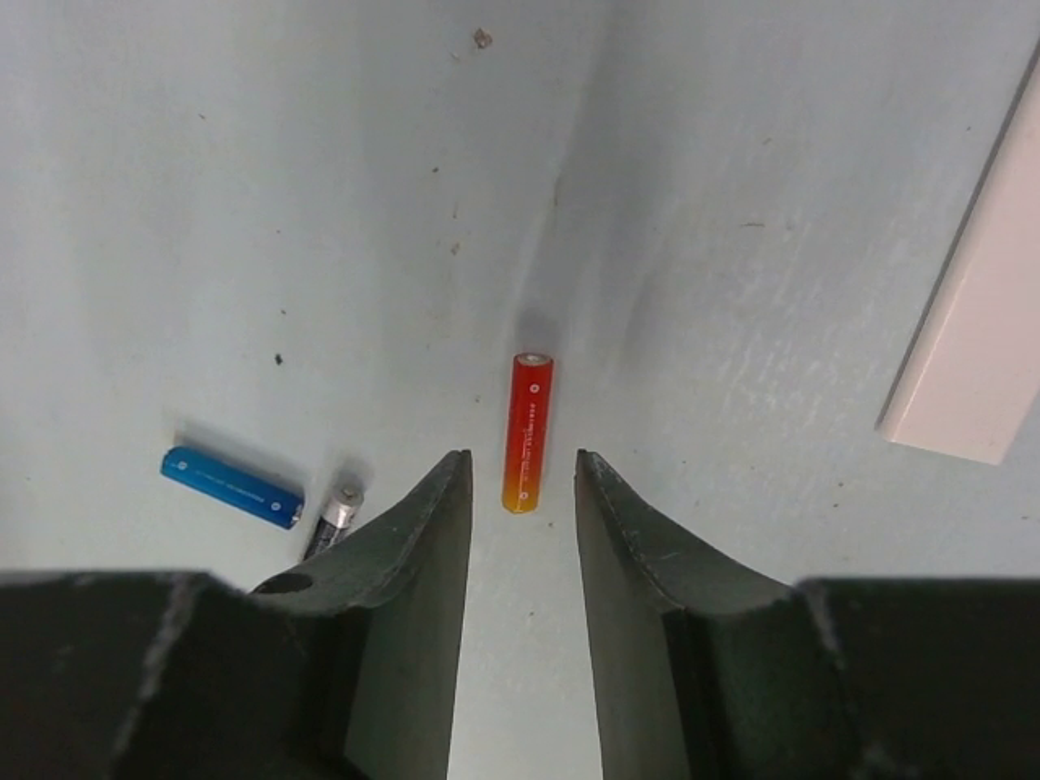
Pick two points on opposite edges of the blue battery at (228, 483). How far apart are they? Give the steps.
Physical size ≈ 4.4 cm
Edge pixels: (164, 456), (298, 514)
Size in pixels = √((298 - 164)² + (514 - 456)²) = 146 px
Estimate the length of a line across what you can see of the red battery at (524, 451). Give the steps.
Physical size ≈ 4.3 cm
Edge pixels: (518, 513), (534, 354)
Size in pixels = √((534 - 518)² + (513 - 354)²) = 160 px
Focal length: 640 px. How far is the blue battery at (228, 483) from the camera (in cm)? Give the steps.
Depth = focal length · physical size / size in pixels = 640 · 4.4 / 146 = 19.3 cm
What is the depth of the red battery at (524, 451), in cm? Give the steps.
Depth = focal length · physical size / size in pixels = 640 · 4.3 / 160 = 17.2 cm
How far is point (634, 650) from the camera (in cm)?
7.0
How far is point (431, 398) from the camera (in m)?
0.175
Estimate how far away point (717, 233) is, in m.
0.146
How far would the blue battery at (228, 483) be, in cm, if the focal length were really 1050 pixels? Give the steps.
Depth = focal length · physical size / size in pixels = 1050 · 4.4 / 146 = 31.6 cm
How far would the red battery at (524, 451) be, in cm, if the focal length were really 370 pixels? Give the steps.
Depth = focal length · physical size / size in pixels = 370 · 4.3 / 160 = 9.9 cm
